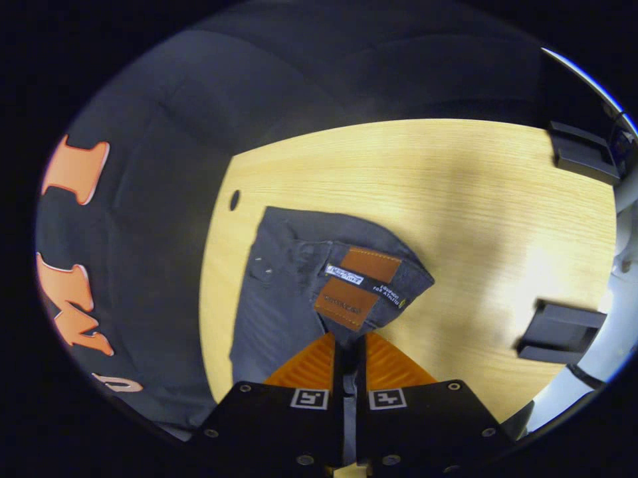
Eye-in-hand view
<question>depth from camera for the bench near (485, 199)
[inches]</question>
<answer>4.5 in.</answer>
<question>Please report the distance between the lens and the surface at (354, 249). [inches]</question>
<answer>5.8 in.</answer>
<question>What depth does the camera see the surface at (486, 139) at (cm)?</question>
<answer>11.4 cm.</answer>
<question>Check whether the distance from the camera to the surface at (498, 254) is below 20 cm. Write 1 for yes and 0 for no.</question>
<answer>1</answer>
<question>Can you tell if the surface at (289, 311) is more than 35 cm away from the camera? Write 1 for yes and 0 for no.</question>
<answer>0</answer>
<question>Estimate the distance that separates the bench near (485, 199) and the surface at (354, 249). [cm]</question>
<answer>10.5 cm.</answer>
